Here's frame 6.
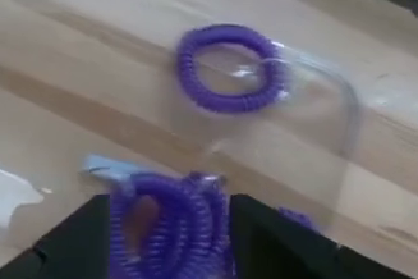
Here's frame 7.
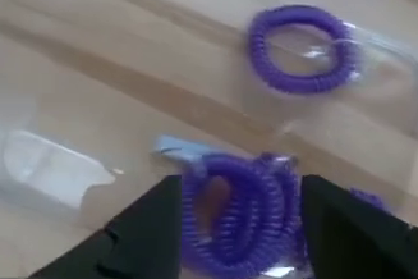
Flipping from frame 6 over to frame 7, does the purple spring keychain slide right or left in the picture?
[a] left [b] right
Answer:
b
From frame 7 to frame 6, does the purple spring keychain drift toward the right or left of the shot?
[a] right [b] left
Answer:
b
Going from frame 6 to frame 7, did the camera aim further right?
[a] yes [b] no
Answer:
b
